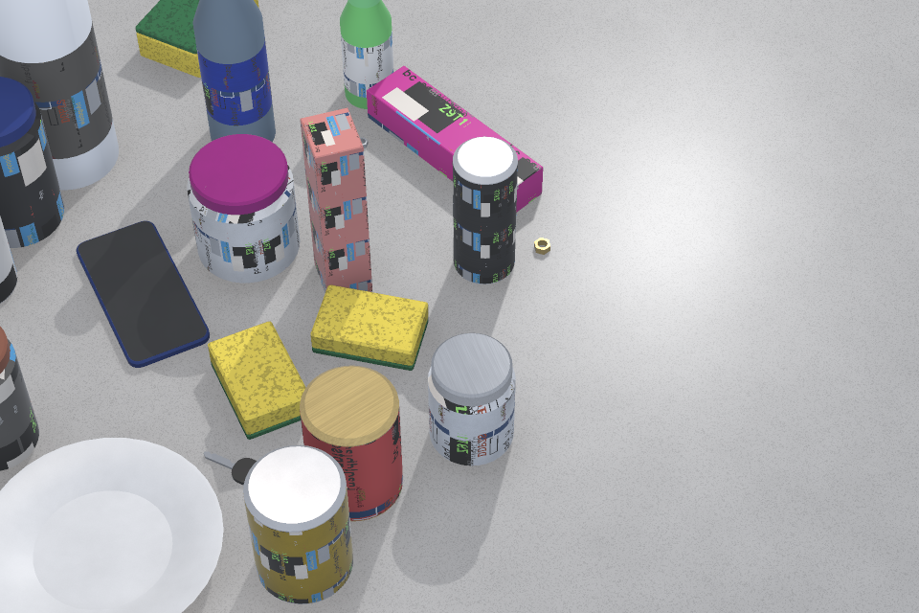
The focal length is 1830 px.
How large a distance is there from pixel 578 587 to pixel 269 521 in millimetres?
249

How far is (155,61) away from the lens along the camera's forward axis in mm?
1744

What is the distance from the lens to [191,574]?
1.373 m

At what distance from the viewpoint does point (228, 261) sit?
1.543m

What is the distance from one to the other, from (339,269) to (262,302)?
78mm

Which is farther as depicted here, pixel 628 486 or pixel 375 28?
pixel 375 28

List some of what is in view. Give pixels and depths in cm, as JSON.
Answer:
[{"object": "key", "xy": [235, 467], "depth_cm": 144.6}, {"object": "jar", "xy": [471, 399], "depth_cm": 137.9}]

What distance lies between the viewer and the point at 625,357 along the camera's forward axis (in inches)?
59.76

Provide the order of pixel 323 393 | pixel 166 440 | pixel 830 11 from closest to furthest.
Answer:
1. pixel 323 393
2. pixel 166 440
3. pixel 830 11

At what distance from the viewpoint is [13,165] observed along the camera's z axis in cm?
151.5

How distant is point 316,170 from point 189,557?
0.314 metres

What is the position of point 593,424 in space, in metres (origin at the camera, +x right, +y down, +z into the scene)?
(0.108, 0.096, 1.475)

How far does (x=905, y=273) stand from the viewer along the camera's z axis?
61.99 inches

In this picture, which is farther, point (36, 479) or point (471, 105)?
point (471, 105)

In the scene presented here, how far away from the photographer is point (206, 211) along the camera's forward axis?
1509mm

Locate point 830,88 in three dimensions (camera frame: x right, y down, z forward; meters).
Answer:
(0.349, -0.205, 1.718)

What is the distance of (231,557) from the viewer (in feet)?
4.586

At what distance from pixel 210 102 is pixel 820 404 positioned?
1.952 feet
